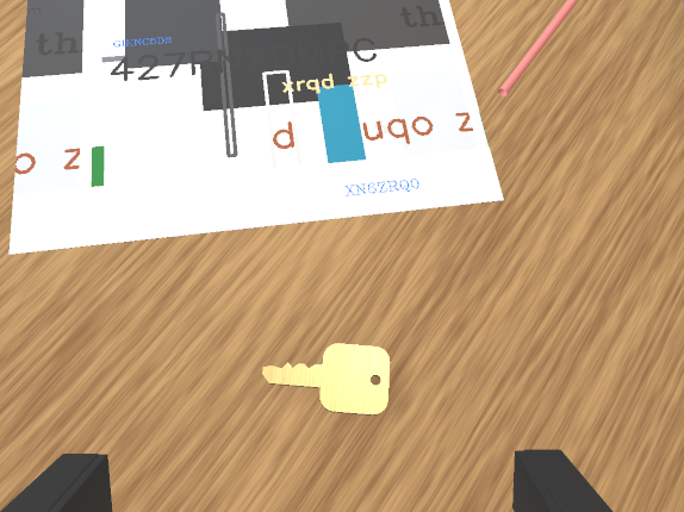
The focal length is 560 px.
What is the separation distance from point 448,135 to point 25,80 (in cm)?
19.7

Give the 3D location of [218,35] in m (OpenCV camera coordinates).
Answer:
(-0.060, -0.108, 0.278)

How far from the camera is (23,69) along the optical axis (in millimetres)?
265

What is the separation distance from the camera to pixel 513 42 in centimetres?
28.5

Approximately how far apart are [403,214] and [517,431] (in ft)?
0.326

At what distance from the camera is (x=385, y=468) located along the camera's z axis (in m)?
0.207

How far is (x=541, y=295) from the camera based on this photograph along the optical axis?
0.235 m

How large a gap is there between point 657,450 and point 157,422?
7.43 inches

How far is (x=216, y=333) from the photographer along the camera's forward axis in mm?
223

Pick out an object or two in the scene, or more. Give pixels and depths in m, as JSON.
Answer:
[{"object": "key", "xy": [342, 379], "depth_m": 0.215}]

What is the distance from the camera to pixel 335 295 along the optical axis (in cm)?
23.1

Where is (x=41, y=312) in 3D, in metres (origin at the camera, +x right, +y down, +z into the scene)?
(-0.118, 0.022, 0.223)

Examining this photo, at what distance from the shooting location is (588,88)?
276mm

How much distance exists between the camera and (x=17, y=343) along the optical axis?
21.8 centimetres

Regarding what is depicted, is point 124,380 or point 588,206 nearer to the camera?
point 124,380

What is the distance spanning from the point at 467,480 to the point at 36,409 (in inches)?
6.35
